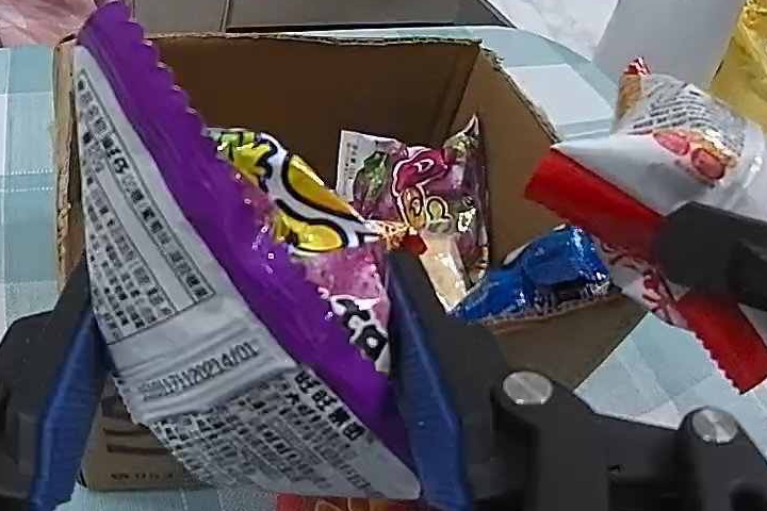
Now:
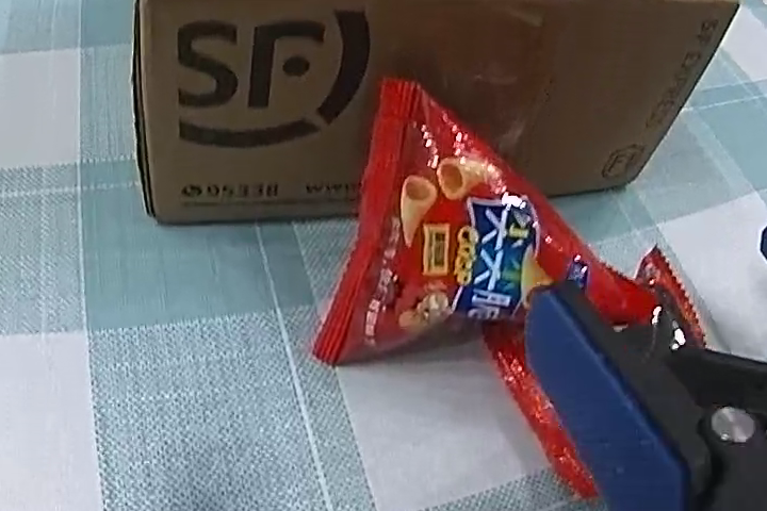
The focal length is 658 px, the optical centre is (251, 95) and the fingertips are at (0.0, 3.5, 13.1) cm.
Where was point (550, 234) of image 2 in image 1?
out of view
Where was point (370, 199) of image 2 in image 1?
[284, 509]
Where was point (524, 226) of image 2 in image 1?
out of view
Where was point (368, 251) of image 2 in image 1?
out of view
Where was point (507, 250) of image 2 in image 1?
out of view
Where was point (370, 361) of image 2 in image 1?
out of view
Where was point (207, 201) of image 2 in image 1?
[135, 481]
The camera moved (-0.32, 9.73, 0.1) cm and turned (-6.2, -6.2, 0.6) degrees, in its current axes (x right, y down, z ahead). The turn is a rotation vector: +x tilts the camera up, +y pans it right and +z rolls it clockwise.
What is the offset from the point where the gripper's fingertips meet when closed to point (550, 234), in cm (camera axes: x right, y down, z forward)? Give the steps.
Match in image 1: out of view, so can't triangulate
Depth ≈ 20.0 cm
Right of the camera ≈ 10.0 cm
Down from the camera ≈ 4.7 cm
From the fingertips = (right, down, depth) - fingertips = (10.0, 4.7, 20.0) - (0.0, 3.5, 13.1) = (10.0, 1.2, 6.9) cm
Is that point where the fingertips would close? no
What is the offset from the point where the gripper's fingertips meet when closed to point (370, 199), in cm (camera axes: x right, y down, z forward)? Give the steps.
Match in image 1: (284, 509)
Lens distortion: too large to triangulate
Depth ≈ 22.9 cm
Right of the camera = (x - centre x) × depth / focal length = (370 - 251) × 22.9 / 658 = 4.1 cm
Down from the camera = (y - centre y) × depth / focal length = (199 - 95) × 22.9 / 658 = 3.6 cm
From the fingertips = (right, down, depth) - fingertips = (4.1, 3.6, 22.9) - (0.0, 3.5, 13.1) = (4.1, 0.1, 9.8) cm
Is that point where the fingertips would close? no
